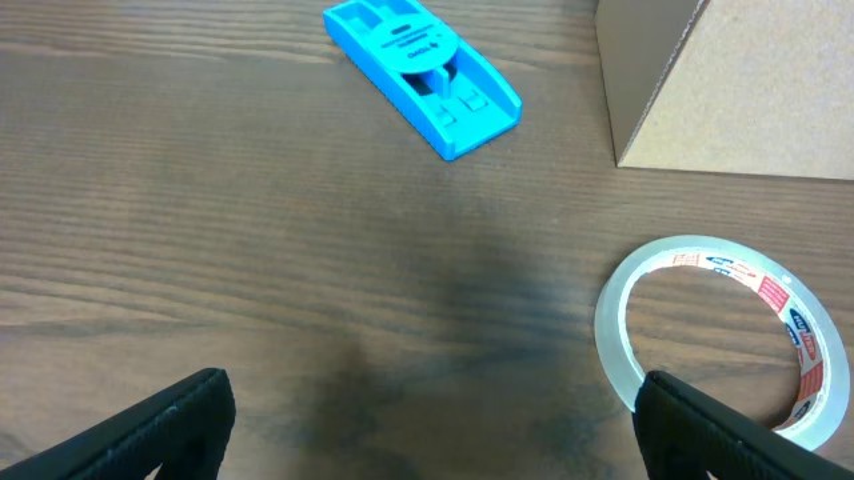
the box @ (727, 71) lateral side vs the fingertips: right
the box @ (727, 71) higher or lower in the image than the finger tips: higher
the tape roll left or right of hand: right
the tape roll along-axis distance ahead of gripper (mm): 103
